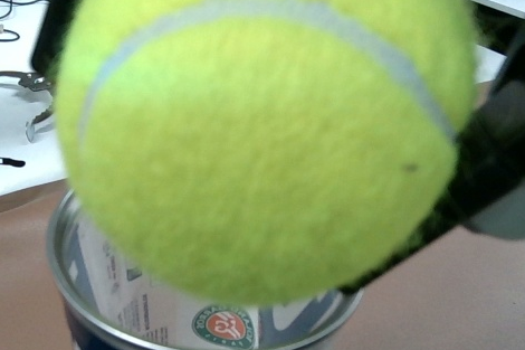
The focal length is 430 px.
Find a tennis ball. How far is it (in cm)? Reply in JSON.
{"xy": [264, 97], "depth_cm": 5.9}
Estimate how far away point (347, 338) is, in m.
0.339
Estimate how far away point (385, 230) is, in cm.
7.1
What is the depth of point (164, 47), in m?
0.060
